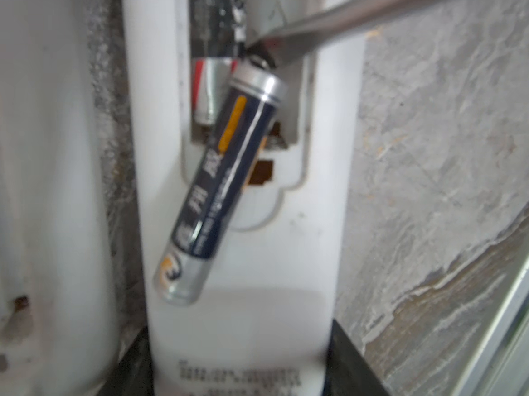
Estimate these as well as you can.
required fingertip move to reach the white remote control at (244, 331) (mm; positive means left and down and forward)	(-2, -23, -14)
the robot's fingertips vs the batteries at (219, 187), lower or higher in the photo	lower
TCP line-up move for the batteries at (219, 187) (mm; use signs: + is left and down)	(+3, -57)
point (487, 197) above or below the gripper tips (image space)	above
